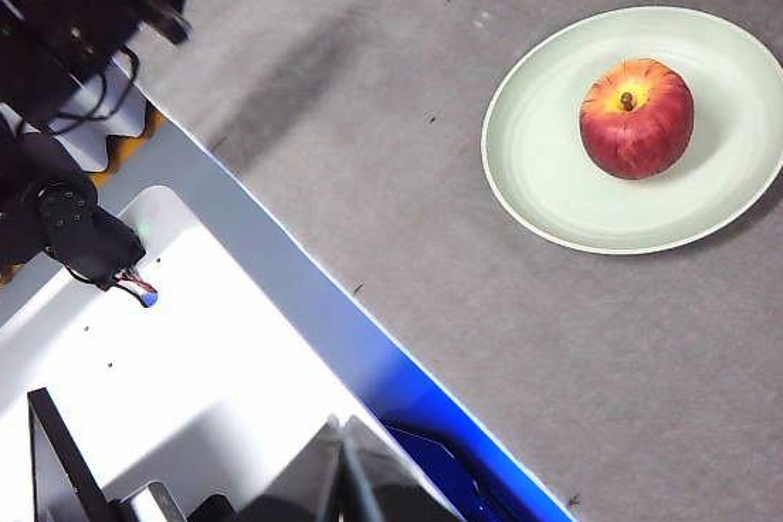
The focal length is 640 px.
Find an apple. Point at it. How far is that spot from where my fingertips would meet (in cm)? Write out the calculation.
Where the fingertips would meet: at (342, 436), depth ≈ 13.4 cm
Apple: at (636, 117), depth ≈ 40.1 cm
Ahead = object depth − fingertip depth = 40.1 − 13.4 = 26.7 cm
Right of the fingertips ≈ 18.3 cm
Down from the fingertips ≈ -14.8 cm
Straight-line distance = √(ahead² + right² + down²) = √(26.7² + 18.3² + (-14.8)²) = 35.6 cm
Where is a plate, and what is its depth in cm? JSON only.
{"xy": [545, 145], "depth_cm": 49.2}
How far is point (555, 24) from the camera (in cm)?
52.5
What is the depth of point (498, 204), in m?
0.49
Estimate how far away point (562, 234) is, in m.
0.46
